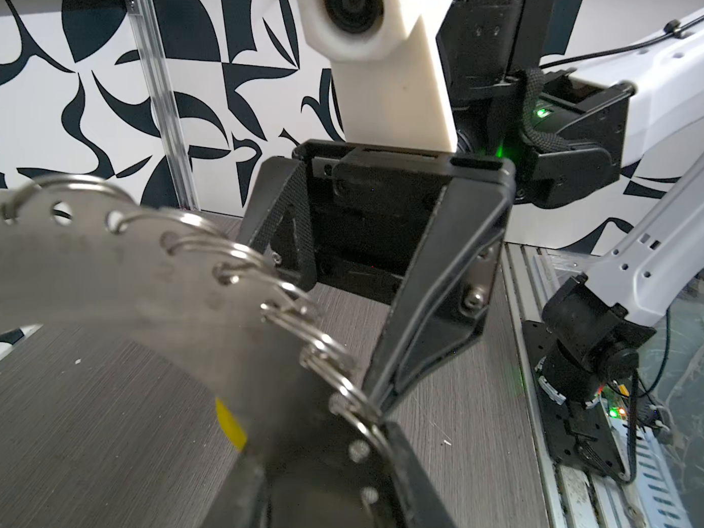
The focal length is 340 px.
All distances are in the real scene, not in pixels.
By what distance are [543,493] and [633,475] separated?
0.093 meters

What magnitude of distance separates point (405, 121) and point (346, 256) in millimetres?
65

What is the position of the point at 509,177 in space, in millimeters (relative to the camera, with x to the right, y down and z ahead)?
(55, -29, 124)

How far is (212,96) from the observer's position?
67.0 cm

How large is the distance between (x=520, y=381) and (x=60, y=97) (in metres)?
0.796

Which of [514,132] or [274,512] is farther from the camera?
[514,132]

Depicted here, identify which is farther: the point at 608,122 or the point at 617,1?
the point at 617,1

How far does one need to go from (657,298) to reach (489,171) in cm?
33.9

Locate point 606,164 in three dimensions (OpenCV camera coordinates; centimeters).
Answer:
(15.4, -5.7, 21.8)

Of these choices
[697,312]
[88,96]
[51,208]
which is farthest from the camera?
[697,312]

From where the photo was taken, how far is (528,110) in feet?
0.648

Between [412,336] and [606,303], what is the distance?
1.193 ft

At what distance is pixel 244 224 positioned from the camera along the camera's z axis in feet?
0.428

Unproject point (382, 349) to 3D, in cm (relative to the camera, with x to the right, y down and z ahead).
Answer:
(0.8, 2.1, 9.4)

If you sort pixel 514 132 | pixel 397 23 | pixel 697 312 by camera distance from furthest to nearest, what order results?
pixel 697 312 → pixel 514 132 → pixel 397 23

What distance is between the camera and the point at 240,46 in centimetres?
60.5

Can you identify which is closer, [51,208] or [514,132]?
[51,208]

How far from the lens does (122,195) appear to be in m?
0.059

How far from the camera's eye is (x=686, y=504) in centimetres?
37.8

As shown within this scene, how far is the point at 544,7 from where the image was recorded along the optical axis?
176 millimetres

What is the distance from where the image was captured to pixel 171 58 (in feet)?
2.115

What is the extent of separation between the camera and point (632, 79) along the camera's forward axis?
0.218 metres

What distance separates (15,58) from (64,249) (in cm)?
62.2
